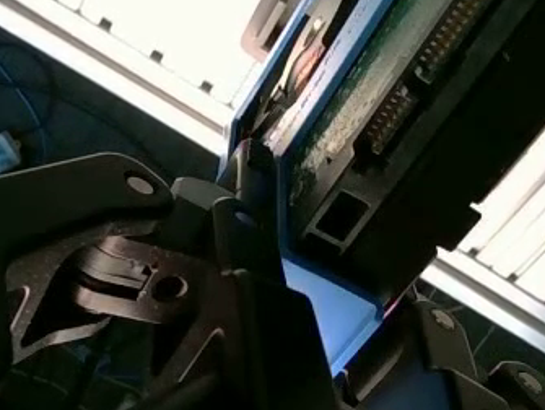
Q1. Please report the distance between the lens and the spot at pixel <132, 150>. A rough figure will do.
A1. 136 centimetres

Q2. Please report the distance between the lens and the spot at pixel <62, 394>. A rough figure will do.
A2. 167 centimetres

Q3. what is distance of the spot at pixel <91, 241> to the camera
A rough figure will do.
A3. 10 centimetres

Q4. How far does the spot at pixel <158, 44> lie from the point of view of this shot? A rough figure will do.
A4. 45 centimetres

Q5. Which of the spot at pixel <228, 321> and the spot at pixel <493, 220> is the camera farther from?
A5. the spot at pixel <493, 220>

